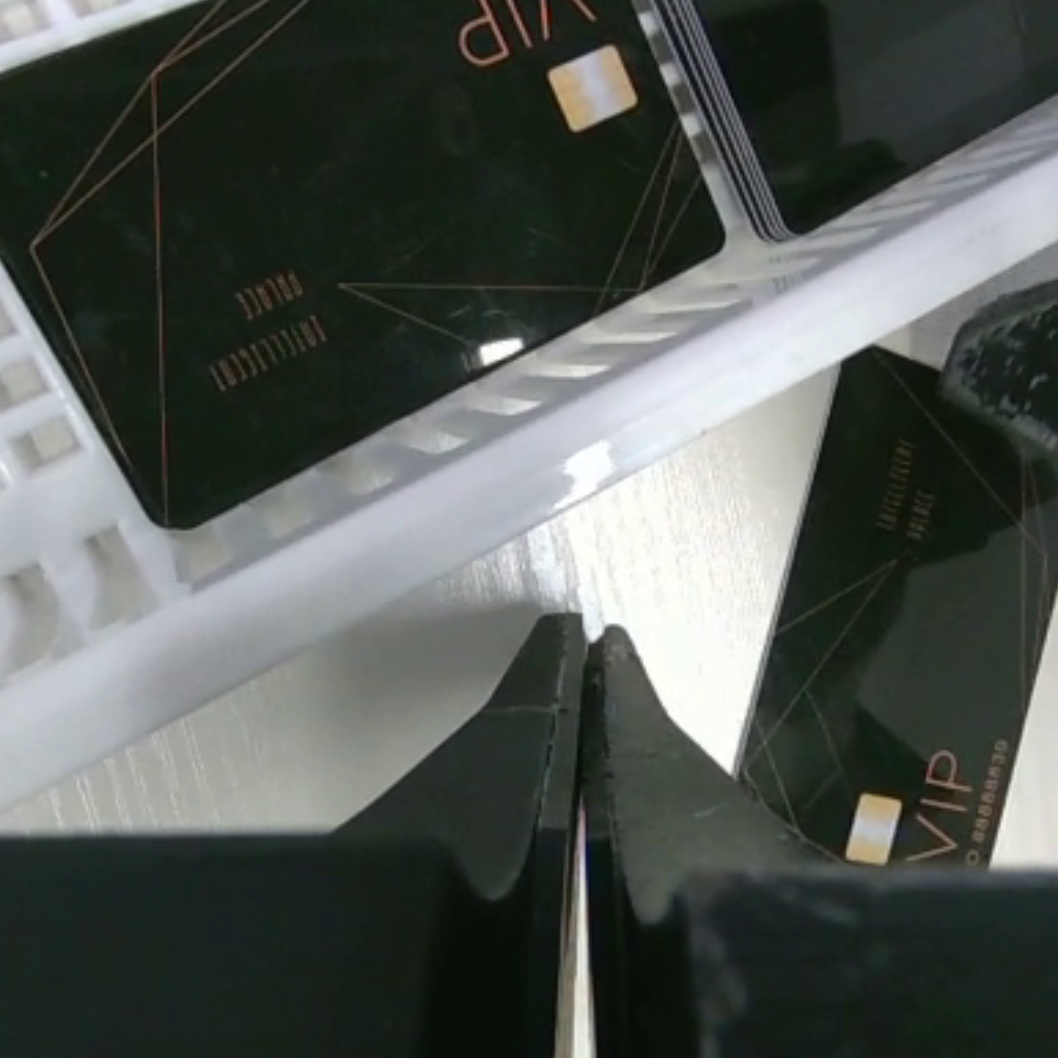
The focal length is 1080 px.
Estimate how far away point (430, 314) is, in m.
0.138
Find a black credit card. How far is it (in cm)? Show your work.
Pixel: (317, 196)
Endpoints: (38, 323), (655, 67)
Apparent size = sqrt((655 - 38)**2 + (323 - 67)**2) = 668 px
Real size ~ 8.6 cm
Distance = focal length * real size / apparent size = 1080 * 8.6 / 668 = 13.9 cm
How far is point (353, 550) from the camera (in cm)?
10.2
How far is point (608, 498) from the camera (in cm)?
15.3
